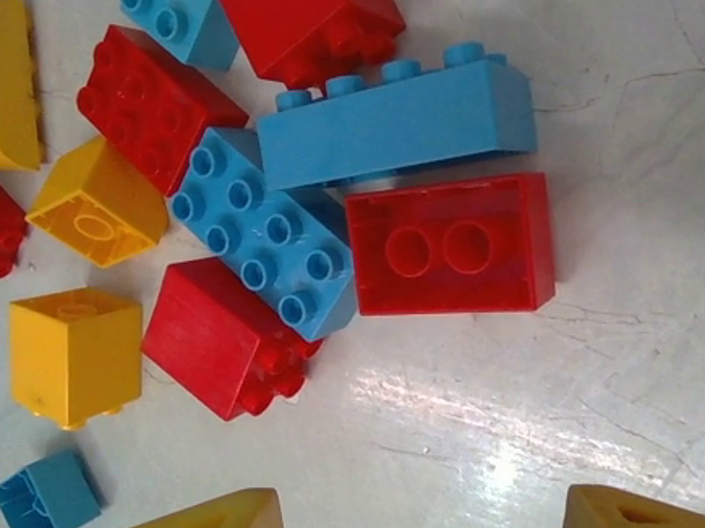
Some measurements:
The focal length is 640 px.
<question>To give the yellow brick at pixel x=73, y=337 more sideways clearance from the long blue brick at pixel x=467, y=110, which way should the yellow brick at pixel x=73, y=337 be slid in the image, right or left?</question>
<answer>left</answer>
<question>If the image is cropped to the columns between its right edge and the yellow brick at pixel x=73, y=337's center, is the long blue brick at pixel x=467, y=110's center inside the crop?</question>
<answer>yes</answer>
